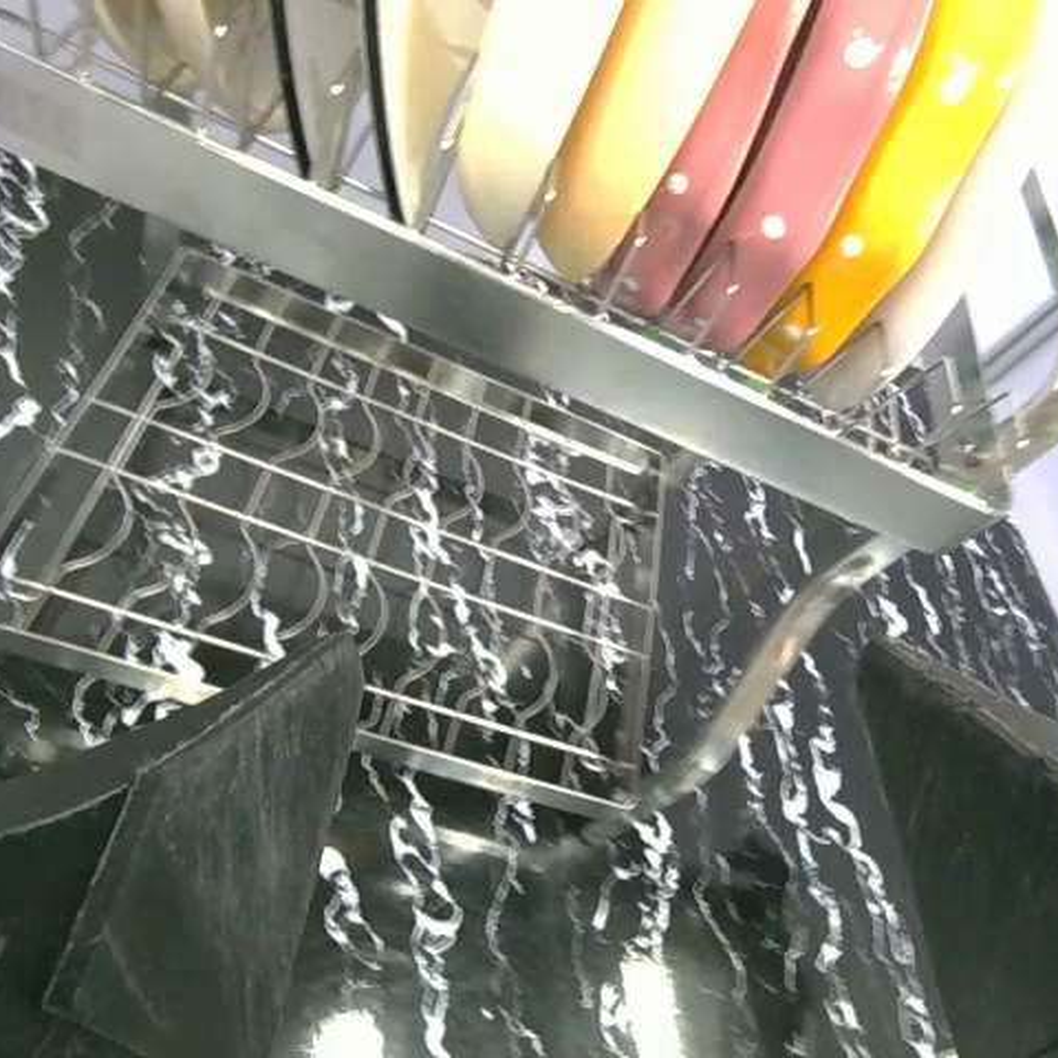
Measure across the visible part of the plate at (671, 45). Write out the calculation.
True size ~ 2.8 cm
Edge pixels: (583, 102), (678, 149)
Size in the image = sqrt((678 - 583)**2 + (149 - 102)**2) = 106 px
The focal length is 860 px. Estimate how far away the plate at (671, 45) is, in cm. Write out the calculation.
Depth = focal length * true size / size in the image = 860 * 2.8 / 106 = 22.7 cm
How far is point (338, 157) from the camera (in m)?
0.247
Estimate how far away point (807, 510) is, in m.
0.838
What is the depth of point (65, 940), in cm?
6.6
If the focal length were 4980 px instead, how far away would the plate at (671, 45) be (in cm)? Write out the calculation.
Depth = focal length * true size / size in the image = 4980 * 2.8 / 106 = 131.5 cm
